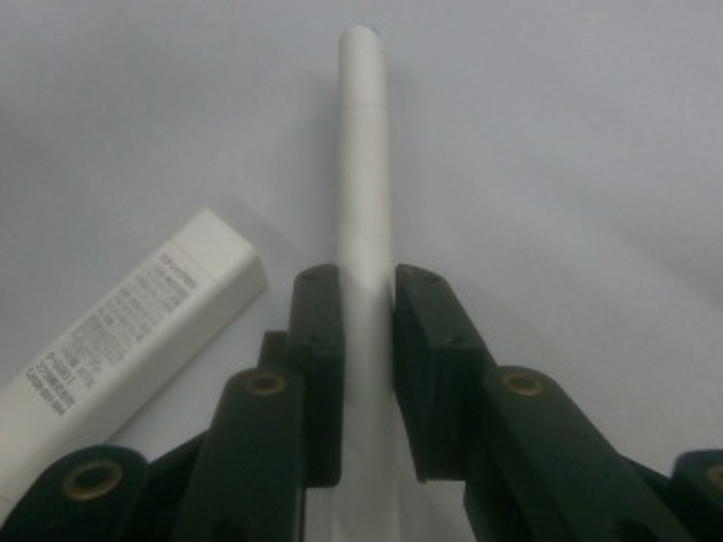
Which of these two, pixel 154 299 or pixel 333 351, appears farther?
pixel 154 299

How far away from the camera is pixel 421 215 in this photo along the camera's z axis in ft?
0.439

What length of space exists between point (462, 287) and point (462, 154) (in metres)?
0.040

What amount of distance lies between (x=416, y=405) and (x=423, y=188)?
0.074 meters

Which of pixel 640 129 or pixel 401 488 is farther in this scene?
pixel 640 129

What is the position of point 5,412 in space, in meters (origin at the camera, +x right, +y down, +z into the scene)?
(-0.071, 0.028, 0.091)

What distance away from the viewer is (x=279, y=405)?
2.49 inches

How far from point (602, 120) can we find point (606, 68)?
0.065ft

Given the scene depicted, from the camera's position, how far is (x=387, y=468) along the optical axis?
8.4cm

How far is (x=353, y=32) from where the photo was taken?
4.77 inches

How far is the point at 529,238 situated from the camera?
5.18 inches

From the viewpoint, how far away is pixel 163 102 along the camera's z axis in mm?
147

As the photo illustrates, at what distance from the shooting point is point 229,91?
14.9 centimetres

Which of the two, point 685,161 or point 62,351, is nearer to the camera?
point 62,351

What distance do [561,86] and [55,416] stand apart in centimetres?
15.8

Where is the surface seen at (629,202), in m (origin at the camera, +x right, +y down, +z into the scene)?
(0.071, -0.018, 0.136)

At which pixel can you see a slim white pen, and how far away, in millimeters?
[362, 159], 100 millimeters

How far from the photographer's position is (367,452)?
0.083 metres
